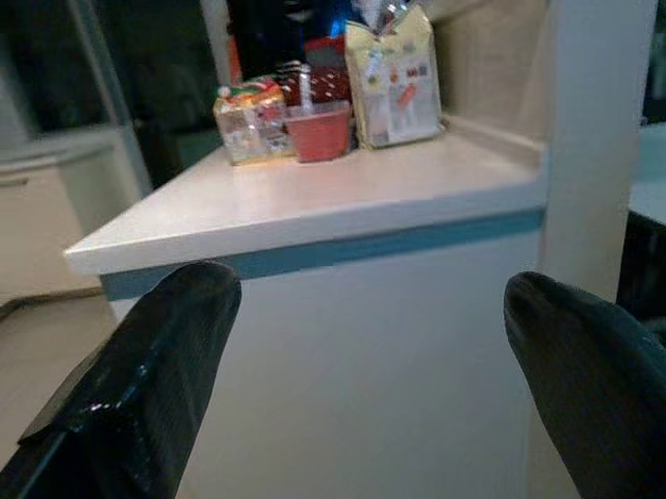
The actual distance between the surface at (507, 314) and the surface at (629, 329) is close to 3.5cm.
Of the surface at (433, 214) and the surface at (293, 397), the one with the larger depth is the surface at (293, 397).
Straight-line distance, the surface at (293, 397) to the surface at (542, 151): 44.9cm.
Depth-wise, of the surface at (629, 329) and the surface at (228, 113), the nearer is the surface at (629, 329).
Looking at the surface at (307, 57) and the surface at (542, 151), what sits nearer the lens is the surface at (542, 151).
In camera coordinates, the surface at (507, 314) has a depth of 10.3cm.
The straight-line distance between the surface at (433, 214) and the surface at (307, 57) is 59.3cm.
